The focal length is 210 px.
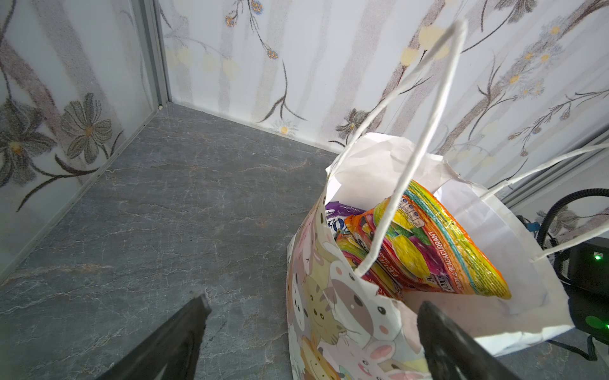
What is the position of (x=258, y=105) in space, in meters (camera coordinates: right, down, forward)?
(-0.143, -0.207, 0.572)

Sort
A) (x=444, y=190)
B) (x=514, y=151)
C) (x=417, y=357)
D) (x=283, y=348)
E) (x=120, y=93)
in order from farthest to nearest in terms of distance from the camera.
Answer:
1. (x=514, y=151)
2. (x=120, y=93)
3. (x=283, y=348)
4. (x=444, y=190)
5. (x=417, y=357)

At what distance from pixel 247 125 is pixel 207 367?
19.66 inches

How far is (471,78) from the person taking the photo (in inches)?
20.99

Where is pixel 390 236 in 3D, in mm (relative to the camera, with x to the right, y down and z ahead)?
(88, 50, 236)

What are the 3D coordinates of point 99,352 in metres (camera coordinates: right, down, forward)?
(-0.240, 0.174, 0.240)

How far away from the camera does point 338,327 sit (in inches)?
5.59

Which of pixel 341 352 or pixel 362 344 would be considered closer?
pixel 362 344

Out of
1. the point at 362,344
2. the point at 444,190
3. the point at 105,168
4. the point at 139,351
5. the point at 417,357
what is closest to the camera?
the point at 139,351

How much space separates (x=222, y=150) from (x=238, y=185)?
0.100 metres

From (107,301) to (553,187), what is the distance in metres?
1.160

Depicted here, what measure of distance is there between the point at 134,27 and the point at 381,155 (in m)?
0.526

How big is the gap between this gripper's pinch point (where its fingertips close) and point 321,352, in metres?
0.110

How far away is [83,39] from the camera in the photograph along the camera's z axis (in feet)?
1.070

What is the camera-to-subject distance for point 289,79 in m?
0.528

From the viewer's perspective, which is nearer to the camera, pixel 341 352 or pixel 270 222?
pixel 341 352

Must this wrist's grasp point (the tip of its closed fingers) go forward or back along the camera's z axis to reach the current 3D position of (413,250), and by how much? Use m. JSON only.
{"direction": "forward", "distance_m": 0.129}

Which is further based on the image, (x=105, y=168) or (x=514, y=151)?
(x=514, y=151)

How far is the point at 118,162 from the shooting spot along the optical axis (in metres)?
0.383

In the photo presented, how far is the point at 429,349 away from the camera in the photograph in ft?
0.271

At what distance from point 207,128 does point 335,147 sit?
358mm

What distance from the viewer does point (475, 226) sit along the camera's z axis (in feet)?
0.795

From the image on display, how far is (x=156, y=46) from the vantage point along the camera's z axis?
453 millimetres

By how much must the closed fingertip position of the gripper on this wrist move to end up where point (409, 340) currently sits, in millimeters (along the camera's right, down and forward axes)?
(49, 20, 11)

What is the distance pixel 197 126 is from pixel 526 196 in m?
1.090

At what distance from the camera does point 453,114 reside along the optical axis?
0.596m

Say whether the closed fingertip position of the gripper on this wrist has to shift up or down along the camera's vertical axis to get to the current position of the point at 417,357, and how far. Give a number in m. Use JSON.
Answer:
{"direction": "down", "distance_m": 0.028}
